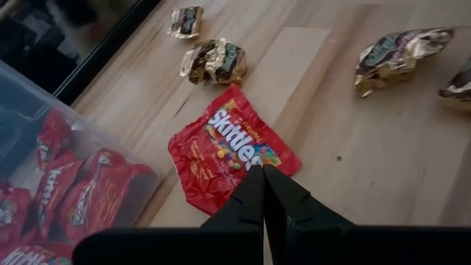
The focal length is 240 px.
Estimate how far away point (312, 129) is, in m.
0.143
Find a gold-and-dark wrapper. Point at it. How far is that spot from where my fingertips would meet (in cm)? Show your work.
Where the fingertips would meet: at (259, 176), depth ≈ 11.0 cm
Gold-and-dark wrapper: at (390, 59), depth ≈ 12.2 cm
Forward = object depth - fingertip depth = 12.2 - 11.0 = 1.2 cm
Right of the fingertips ≈ 6.9 cm
Down from the fingertips ≈ -5.8 cm
Total distance = sqrt(forward^2 + right^2 + down^2) = sqrt(1.2^2 + 6.9^2 + (-5.8)^2) = 9.1 cm
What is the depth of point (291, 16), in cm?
20.4
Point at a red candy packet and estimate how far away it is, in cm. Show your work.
Location: (228, 142)
Opposite edges: (185, 193), (266, 125)
Apparent size = sqrt((266 - 185)^2 + (193 - 125)^2) = 106 px
Physical size ≈ 6.7 cm
Depth = focal length * physical size / apparent size = 240 * 6.7 / 106 = 15.2 cm
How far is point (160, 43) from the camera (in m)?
0.293
